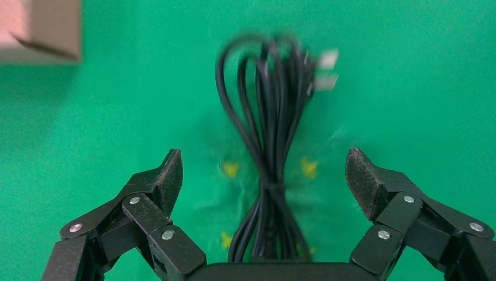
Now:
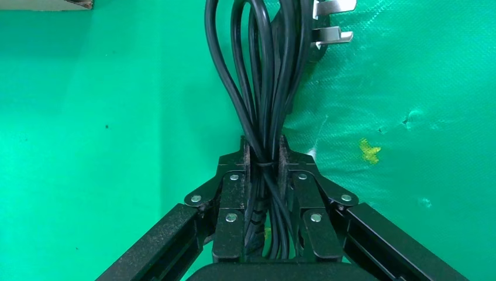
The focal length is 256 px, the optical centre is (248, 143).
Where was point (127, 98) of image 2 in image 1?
[105, 132]
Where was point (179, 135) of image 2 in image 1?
[149, 161]
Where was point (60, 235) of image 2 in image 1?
[35, 265]
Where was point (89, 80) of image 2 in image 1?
[72, 119]
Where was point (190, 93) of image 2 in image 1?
[158, 126]
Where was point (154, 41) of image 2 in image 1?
[129, 86]
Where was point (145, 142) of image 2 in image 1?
[120, 169]
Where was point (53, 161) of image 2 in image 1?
[34, 192]
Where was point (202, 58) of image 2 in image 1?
[167, 98]
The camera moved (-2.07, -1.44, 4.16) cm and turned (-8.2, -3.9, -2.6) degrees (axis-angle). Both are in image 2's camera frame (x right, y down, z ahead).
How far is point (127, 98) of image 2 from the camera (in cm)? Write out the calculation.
Same point in image 1: (105, 132)
Lens distortion: small
Without the rotation = (105, 132) rotated by (8.2, 3.9, 2.6) degrees = (126, 90)
Parallax in y = 90 - 98 = -8 px, too small to triangulate
Depth by eye ≈ 19.2 cm
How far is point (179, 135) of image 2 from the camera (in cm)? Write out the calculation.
Same point in image 1: (149, 161)
Lens distortion: small
Without the rotation = (149, 161) rotated by (8.2, 3.9, 2.6) degrees = (169, 120)
Parallax in y = 120 - 135 = -15 px
Pixels from centre = 120 - 143 = -23 px
Depth = (focal length · move down - pixels from centre · move ahead) / parallax = (256 · (-1.44) - (-23) · 4.16) / (-15) = (-368.64 - (-95.68)) / (-15) = -272.96 / (-15) = 18.2 cm
